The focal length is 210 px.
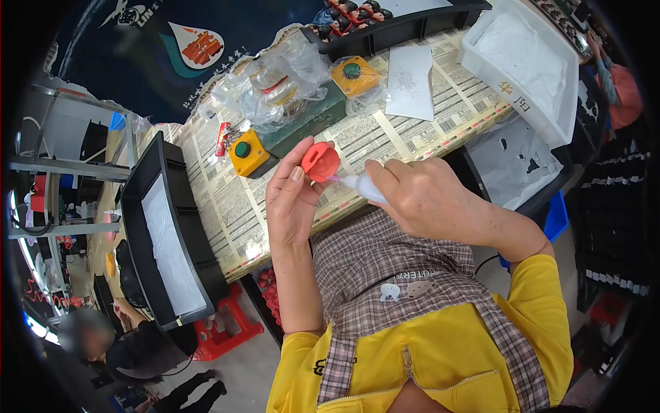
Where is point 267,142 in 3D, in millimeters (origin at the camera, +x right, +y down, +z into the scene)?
(-114, -108, 336)

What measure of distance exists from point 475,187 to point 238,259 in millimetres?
584

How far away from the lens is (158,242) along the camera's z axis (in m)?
0.468

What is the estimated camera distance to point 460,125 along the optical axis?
32.6 centimetres

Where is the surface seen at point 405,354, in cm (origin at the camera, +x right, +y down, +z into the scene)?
(8.2, 17.5, 19.7)

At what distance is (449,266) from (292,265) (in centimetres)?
34.9

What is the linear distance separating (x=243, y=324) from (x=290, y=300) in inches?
45.57

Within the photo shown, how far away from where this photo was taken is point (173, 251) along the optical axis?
448 mm

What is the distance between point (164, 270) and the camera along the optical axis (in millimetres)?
457

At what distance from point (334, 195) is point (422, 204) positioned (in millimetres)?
211

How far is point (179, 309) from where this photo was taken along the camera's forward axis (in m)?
0.449

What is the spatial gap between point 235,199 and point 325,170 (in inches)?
9.65

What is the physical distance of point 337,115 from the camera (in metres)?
0.357

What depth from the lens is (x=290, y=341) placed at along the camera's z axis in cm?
31.5

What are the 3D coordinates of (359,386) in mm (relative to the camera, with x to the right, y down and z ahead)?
(27, 199, 171)

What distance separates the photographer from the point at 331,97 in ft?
1.039

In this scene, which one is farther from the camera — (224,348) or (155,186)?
(224,348)

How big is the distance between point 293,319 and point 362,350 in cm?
15.4

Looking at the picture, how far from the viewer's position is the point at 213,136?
1.432 feet
